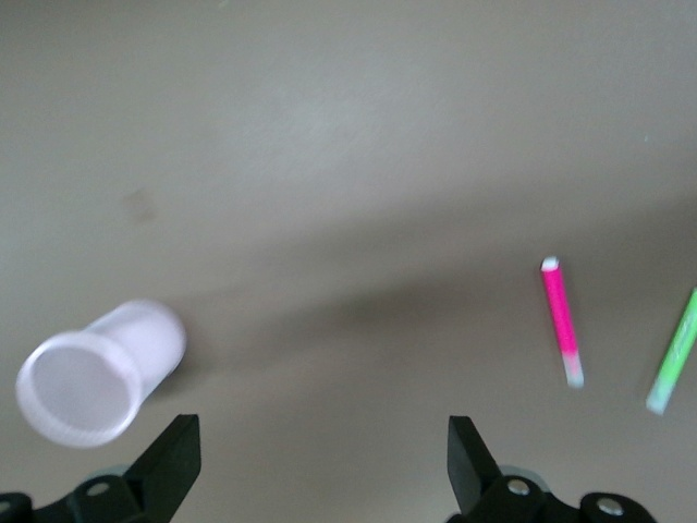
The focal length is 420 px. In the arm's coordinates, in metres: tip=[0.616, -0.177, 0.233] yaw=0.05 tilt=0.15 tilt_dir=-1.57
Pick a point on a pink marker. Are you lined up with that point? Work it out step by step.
Pink marker: at (552, 278)
Spot straight below the gripper: (342, 271)
Offset right in the picture ~ 0.197 m
Offset up in the picture ~ -0.010 m
Picture right, in the arm's axes = (cos(yaw), sin(yaw)) = (cos(0.05), sin(0.05)) = (0.999, 0.050)
Picture up, in the arm's axes = (-sin(yaw), cos(yaw)) = (-0.050, 0.999)
Move = offset right * picture right + offset up * picture up = 0.197 * (0.999, 0.050) + (-0.010) * (-0.050, 0.999) = (0.197, 0.000) m
Target = tip + move = (0.616, -0.177) + (0.197, 0.000) = (0.813, -0.177) m
Distance to move = sqrt(0.197**2 + 0.000**2) = 0.197 m
Lined up (within 0.02 m)? 0.197 >= 0.02, so no
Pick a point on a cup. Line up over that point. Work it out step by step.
Cup: at (105, 371)
Spot straight below the gripper: (342, 271)
Offset right in the picture ~ -0.194 m
Offset up in the picture ~ -0.061 m
Picture right, in the arm's axes = (cos(yaw), sin(yaw)) = (cos(0.05), sin(0.05)) = (0.999, 0.050)
Picture up, in the arm's axes = (-sin(yaw), cos(yaw)) = (-0.050, 0.999)
Move = offset right * picture right + offset up * picture up = -0.194 * (0.999, 0.050) + (-0.061) * (-0.050, 0.999) = (-0.191, -0.071) m
Target = tip + move = (0.616, -0.177) + (-0.191, -0.071) = (0.425, -0.248) m
Distance to move = sqrt((-0.191)**2 + (-0.071)**2) = 0.204 m
Lined up before the move (within 0.02 m)? 0.204 >= 0.02, so no
